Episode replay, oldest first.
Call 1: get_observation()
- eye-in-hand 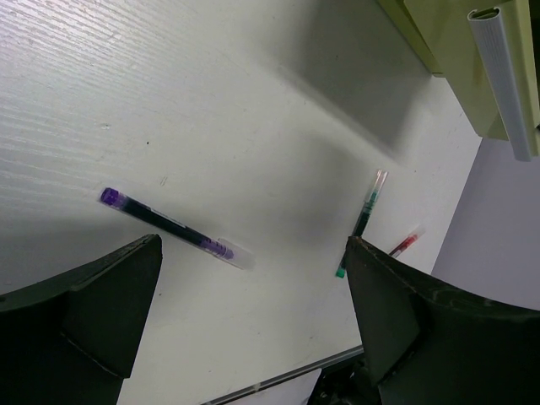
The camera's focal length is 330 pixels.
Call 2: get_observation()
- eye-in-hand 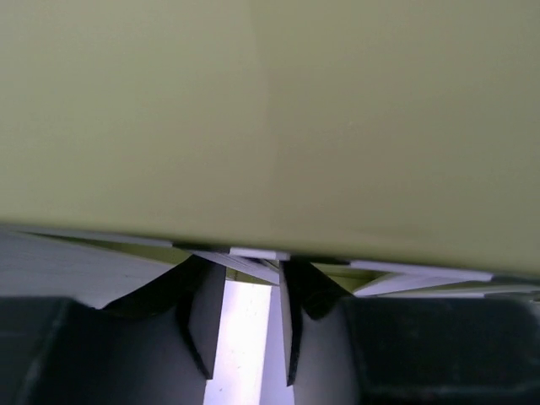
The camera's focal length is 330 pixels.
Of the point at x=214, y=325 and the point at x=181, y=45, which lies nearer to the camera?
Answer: The point at x=181, y=45.
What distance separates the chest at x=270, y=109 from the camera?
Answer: Around 0.053 m.
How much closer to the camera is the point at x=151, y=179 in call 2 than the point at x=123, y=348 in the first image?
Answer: 0.056 m.
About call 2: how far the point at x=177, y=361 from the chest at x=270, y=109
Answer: Around 0.055 m.
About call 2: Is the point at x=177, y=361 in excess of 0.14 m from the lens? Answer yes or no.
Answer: No.
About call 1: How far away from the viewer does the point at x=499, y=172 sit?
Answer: Around 0.666 m.
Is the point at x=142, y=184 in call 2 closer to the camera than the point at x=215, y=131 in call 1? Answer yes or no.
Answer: Yes.
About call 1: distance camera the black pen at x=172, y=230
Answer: Around 0.227 m.
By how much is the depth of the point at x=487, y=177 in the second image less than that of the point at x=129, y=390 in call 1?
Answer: 0.198 m.
